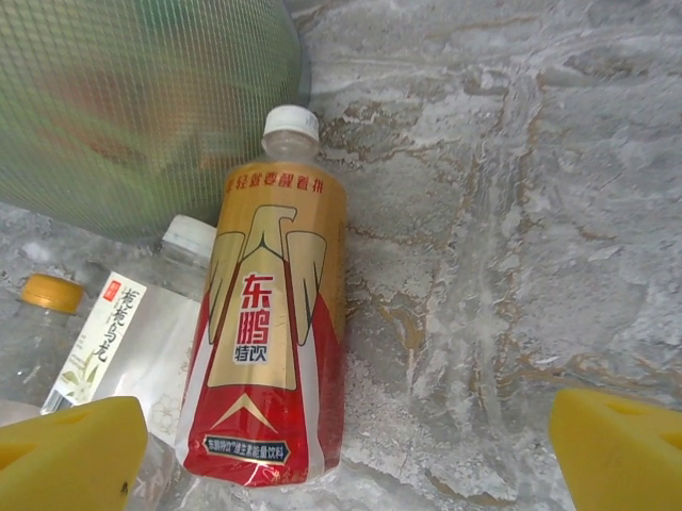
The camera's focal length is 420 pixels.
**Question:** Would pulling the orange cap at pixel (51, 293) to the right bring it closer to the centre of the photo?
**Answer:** yes

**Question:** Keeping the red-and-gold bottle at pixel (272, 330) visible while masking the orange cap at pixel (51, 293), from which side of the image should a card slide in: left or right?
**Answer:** left

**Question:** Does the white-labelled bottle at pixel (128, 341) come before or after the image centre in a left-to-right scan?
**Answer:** before

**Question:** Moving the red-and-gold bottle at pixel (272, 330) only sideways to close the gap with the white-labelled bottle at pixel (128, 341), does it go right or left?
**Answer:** left

